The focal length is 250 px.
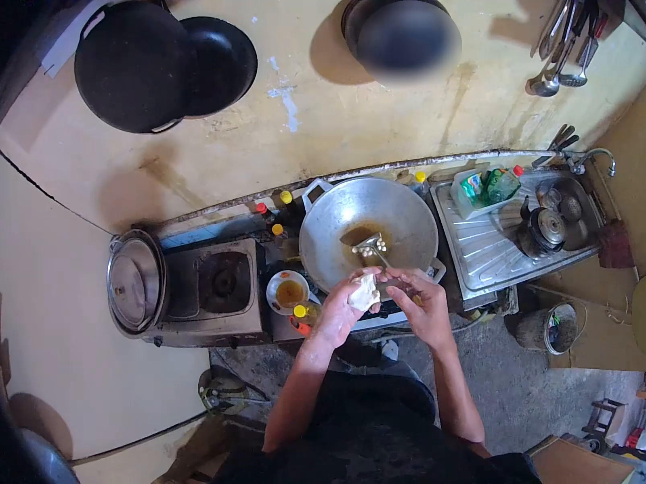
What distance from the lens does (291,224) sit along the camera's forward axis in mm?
814

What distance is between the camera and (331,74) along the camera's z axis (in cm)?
42.5

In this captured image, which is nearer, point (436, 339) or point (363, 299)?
point (436, 339)

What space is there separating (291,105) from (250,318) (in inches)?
25.88

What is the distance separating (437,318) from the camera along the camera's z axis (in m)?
0.32

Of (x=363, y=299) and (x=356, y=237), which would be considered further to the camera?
(x=356, y=237)

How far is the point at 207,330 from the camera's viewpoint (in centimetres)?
79.3

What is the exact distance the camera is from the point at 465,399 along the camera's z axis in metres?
0.30

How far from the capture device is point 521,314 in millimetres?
1202

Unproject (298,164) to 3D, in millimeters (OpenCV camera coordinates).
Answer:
(-74, -222, 695)

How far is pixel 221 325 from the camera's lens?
0.79m

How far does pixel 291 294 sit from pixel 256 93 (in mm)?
658

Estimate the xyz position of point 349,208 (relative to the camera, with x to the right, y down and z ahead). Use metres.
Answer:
(0.084, -0.106, 0.785)

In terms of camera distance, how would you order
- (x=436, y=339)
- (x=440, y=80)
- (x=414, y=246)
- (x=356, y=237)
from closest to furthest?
(x=436, y=339) → (x=440, y=80) → (x=414, y=246) → (x=356, y=237)

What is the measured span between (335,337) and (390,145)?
21.19 inches

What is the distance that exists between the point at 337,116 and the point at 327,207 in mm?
299

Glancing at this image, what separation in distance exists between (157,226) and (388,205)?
0.86 m

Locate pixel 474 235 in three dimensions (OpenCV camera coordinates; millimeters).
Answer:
(507, -24, 726)

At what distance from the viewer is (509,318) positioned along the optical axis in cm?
124.8

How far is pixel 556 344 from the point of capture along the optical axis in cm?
97.0

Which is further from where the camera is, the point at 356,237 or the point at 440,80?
the point at 356,237

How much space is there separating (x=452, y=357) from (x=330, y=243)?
1.673 feet

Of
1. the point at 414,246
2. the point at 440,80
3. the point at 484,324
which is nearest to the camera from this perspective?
the point at 440,80
